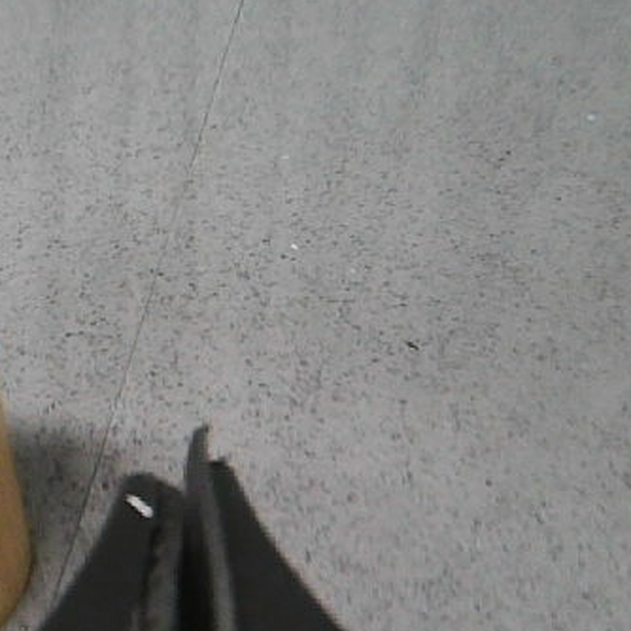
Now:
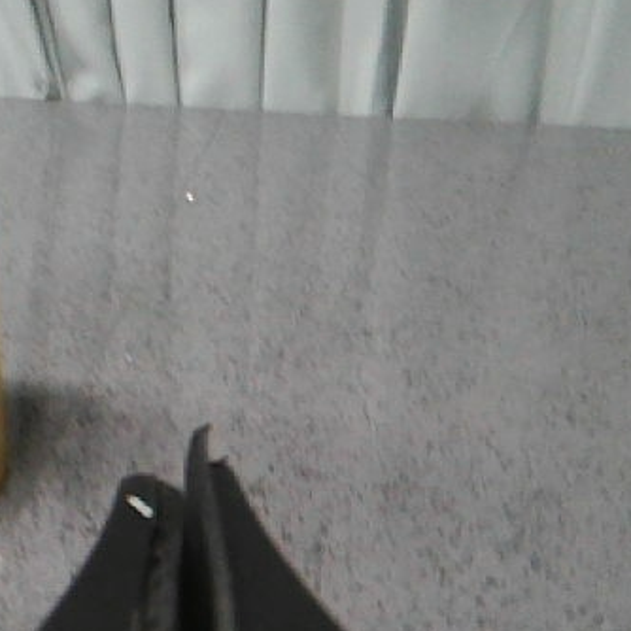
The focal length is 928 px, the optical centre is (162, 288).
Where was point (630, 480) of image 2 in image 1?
out of view
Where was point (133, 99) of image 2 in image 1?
out of view
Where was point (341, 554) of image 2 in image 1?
out of view
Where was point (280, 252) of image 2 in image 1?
[318, 208]
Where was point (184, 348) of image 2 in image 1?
[212, 368]
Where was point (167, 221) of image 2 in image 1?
[191, 158]
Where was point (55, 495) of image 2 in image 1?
hidden
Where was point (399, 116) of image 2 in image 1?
out of view
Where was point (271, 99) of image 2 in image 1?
out of view
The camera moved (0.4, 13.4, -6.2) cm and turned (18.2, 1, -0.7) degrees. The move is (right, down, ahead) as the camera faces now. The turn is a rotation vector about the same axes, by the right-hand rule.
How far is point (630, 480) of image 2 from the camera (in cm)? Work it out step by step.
Same point in image 1: out of view, so can't triangulate
Estimated depth ≈ 35.5 cm
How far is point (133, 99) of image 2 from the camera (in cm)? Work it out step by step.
Same point in image 1: out of view, so can't triangulate
Estimated depth ≈ 80.0 cm
